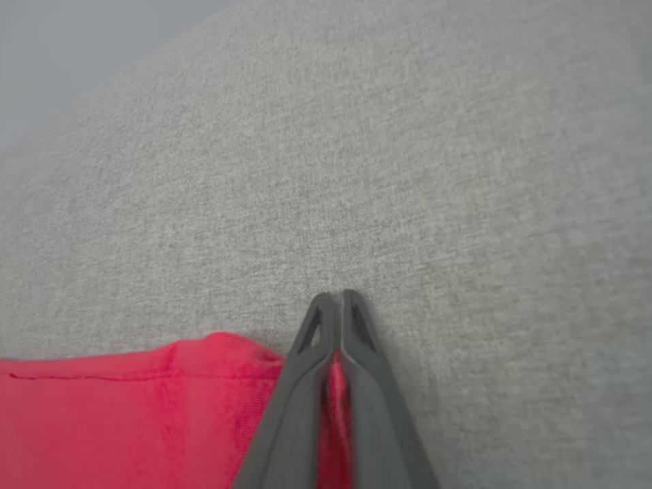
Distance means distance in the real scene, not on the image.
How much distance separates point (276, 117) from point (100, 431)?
12.4cm

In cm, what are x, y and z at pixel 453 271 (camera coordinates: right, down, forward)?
(3.2, 0.7, 8.2)

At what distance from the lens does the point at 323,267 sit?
0.096 meters

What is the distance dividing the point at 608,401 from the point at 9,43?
735mm

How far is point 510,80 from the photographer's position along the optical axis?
97 mm

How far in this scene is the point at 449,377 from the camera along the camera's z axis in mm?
73

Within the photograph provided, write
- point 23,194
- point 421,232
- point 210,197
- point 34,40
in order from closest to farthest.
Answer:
point 421,232 < point 210,197 < point 23,194 < point 34,40

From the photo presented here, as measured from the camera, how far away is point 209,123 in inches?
5.85

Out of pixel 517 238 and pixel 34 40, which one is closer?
pixel 517 238

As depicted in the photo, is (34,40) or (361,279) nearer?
(361,279)

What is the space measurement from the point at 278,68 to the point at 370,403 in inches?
5.38

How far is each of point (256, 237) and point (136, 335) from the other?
55 mm

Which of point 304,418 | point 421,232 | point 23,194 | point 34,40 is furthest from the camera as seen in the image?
point 34,40

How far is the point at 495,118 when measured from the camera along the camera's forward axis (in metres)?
0.094

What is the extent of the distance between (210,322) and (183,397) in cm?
2.3

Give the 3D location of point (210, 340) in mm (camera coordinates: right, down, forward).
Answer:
(-35, 29, 98)

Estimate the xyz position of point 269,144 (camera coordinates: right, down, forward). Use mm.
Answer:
(-21, -37, 127)

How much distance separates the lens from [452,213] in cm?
8.8

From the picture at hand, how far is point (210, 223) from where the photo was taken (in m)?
0.123

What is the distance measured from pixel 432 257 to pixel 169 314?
0.287 ft

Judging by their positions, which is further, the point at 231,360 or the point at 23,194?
the point at 23,194

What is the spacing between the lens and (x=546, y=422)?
0.207 feet

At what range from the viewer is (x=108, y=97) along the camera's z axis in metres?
0.218
